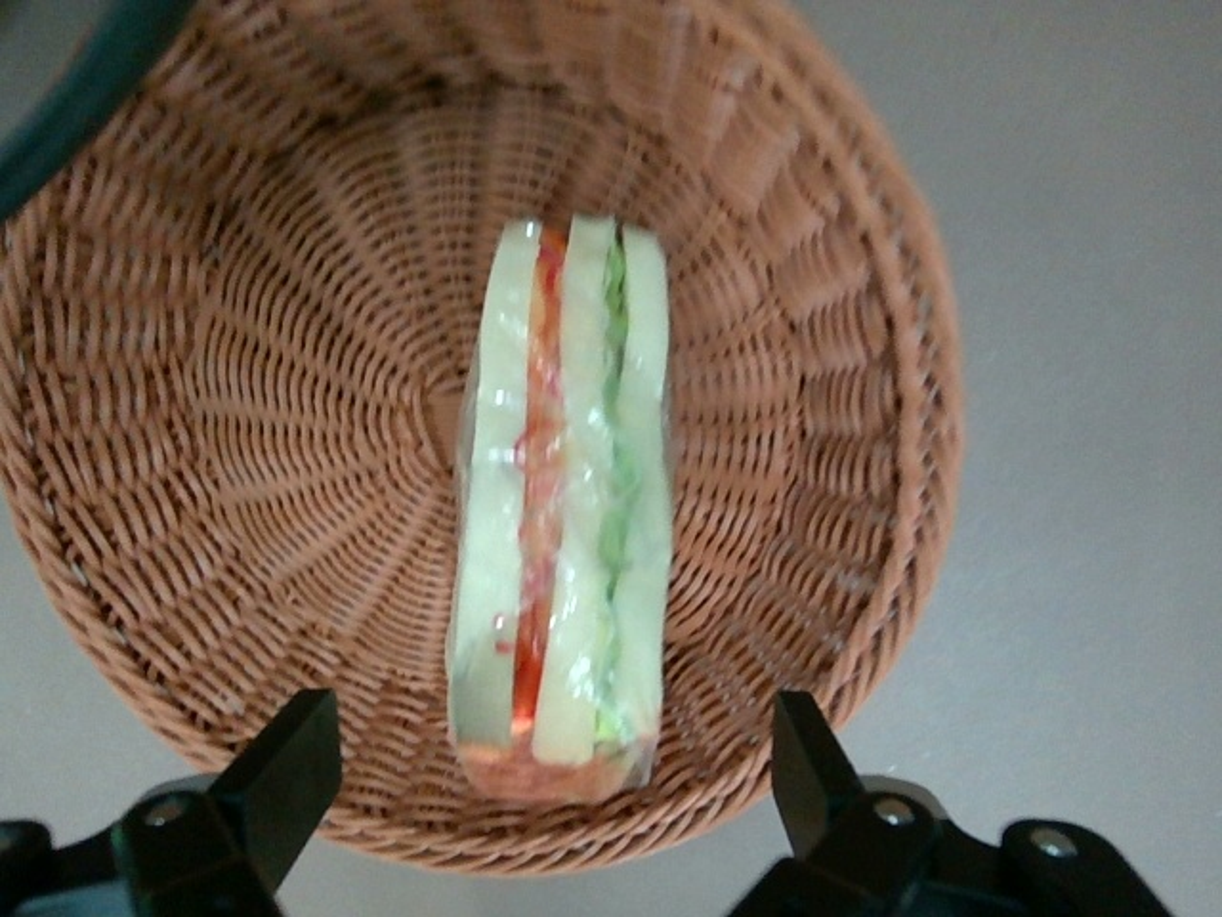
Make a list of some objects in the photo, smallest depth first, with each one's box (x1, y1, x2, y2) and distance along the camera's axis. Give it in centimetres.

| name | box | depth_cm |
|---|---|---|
| wrapped sandwich | [447, 218, 672, 802] | 15.8 |
| brown wicker basket | [0, 0, 960, 875] | 26.0 |

